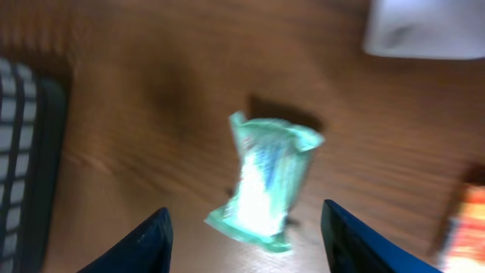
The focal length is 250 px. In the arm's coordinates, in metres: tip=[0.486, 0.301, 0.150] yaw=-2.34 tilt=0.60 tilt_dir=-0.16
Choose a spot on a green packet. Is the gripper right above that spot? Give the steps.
Green packet: pixel (276, 143)
Spot straight below the gripper: (291, 185)
Offset right in the image ≈ -0.011 m
Offset up in the image ≈ 0.034 m
Image right, in the arm's axes = (cos(yaw), sin(yaw)) = (cos(-2.34), sin(-2.34)) = (-0.696, -0.718)
Image up, in the arm's axes = (-sin(yaw), cos(yaw)) = (0.718, -0.696)
Move = offset right · image right + offset up · image up = -0.011 · (-0.696, -0.718) + 0.034 · (0.718, -0.696) = (0.032, -0.016) m
Goal = tip + move = (0.486, 0.301) + (0.032, -0.016) = (0.518, 0.285) m
Distance to move = √(0.032² + (-0.016)²) = 0.036 m
Lined up (within 0.02 m)? 0.036 ≥ 0.02, so no
